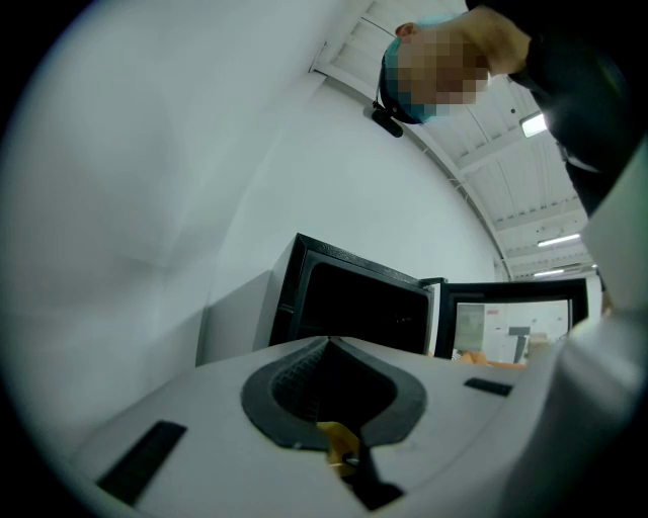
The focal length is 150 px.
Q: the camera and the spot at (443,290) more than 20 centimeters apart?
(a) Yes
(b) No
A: (a) Yes
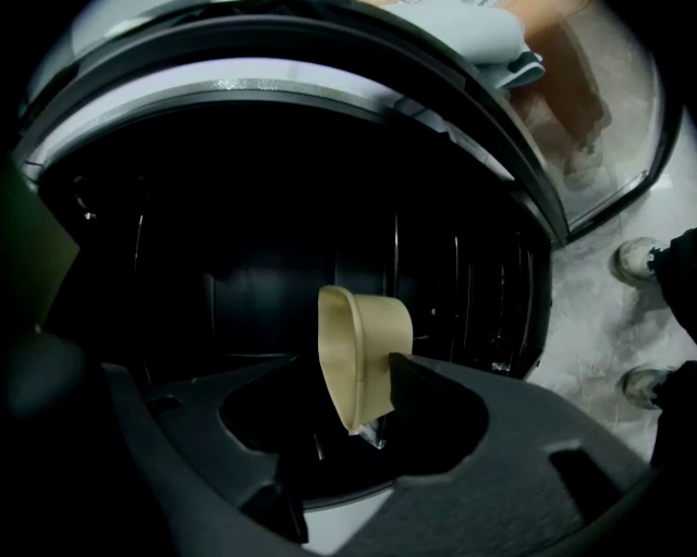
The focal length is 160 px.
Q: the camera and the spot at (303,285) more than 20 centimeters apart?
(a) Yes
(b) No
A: (a) Yes
